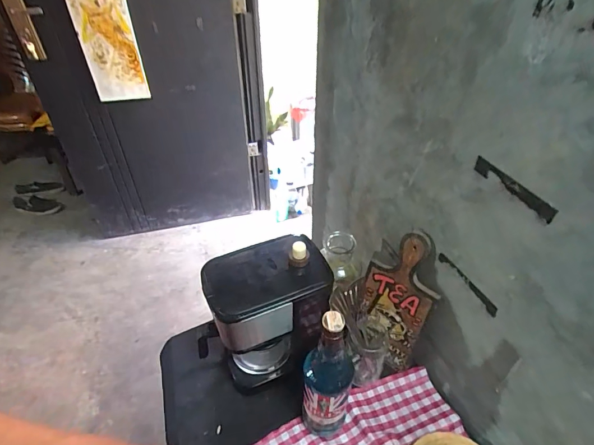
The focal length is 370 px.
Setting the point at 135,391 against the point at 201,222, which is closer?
the point at 135,391

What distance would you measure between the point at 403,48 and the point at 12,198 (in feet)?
8.797

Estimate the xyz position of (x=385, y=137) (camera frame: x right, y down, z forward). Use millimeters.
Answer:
(168, -162, 694)

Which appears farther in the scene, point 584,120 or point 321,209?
point 321,209

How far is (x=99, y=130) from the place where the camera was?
1795 millimetres

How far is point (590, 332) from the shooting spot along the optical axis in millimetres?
405

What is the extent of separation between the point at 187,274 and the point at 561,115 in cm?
182.0

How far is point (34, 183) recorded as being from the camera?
2.407 metres

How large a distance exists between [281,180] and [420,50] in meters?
2.194

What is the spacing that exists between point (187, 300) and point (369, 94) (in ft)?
4.719

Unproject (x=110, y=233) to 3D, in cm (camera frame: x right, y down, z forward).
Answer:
(-107.4, 6.3, 214.6)

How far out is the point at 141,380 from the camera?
4.786 feet

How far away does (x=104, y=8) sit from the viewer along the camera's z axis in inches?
51.97

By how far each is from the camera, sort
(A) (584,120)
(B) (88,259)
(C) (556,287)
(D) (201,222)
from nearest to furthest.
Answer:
(A) (584,120) < (C) (556,287) < (B) (88,259) < (D) (201,222)

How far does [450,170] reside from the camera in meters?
0.554

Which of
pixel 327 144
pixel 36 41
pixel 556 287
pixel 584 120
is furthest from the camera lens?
pixel 36 41

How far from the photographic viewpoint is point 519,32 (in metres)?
0.397

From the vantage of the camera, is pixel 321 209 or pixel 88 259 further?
pixel 88 259

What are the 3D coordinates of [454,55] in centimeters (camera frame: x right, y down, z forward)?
(21.1, -22.3, 48.8)

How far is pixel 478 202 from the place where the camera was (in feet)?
1.667

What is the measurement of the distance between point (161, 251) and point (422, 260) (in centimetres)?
170.9

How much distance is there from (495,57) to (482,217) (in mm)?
203

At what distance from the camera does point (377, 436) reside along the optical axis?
0.633 metres
